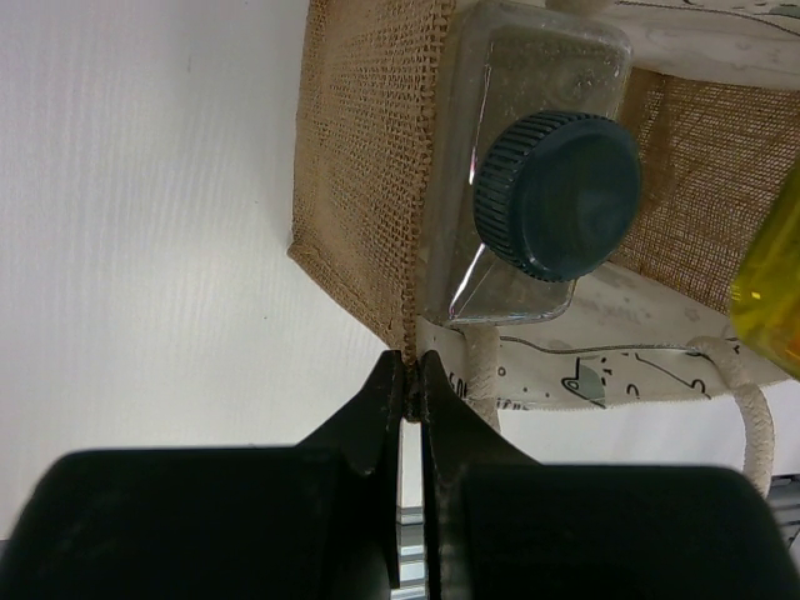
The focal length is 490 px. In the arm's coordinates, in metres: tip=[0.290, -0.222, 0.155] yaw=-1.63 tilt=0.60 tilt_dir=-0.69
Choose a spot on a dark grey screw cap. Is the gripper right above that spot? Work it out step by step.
Dark grey screw cap: pixel (551, 188)
Where the gripper would land: (316, 245)
Error right in the image ≈ 0.015 m
Error up in the image ≈ 0.058 m
Image right, in the arm's axes = (cos(yaw), sin(yaw)) = (cos(-1.63), sin(-1.63)) = (-0.059, -0.998)
Image up, in the arm's axes = (-sin(yaw), cos(yaw)) = (0.998, -0.059)
Move = error right · image right + error up · image up = 0.015 · (-0.059, -0.998) + 0.058 · (0.998, -0.059) = (0.057, -0.018) m
New position = tip + move = (0.290, -0.222) + (0.057, -0.018) = (0.347, -0.240) m
Length of the move = √(0.057² + (-0.018)²) = 0.060 m
Lined up (within 0.02 m)? 0.060 ≥ 0.02, so no
